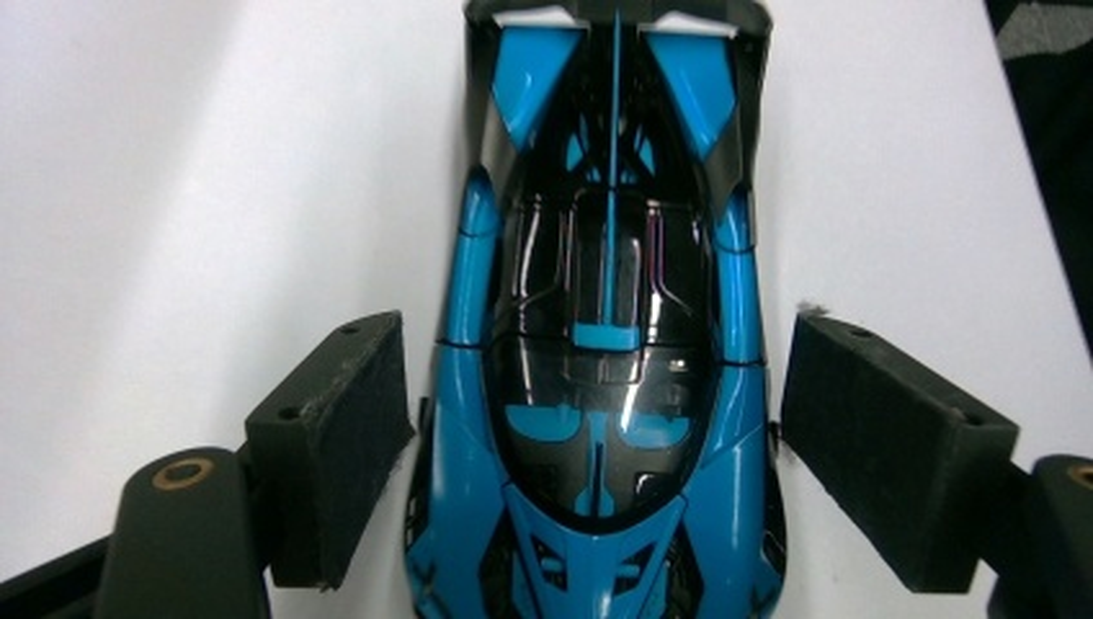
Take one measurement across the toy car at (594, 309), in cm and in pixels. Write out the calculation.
True span ≈ 6.2 cm
Edges: (447, 309), (759, 309)
Span in the image = 759 − 447 = 312 px
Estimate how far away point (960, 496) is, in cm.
6.5
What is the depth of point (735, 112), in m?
0.12
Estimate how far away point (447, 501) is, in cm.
10.0
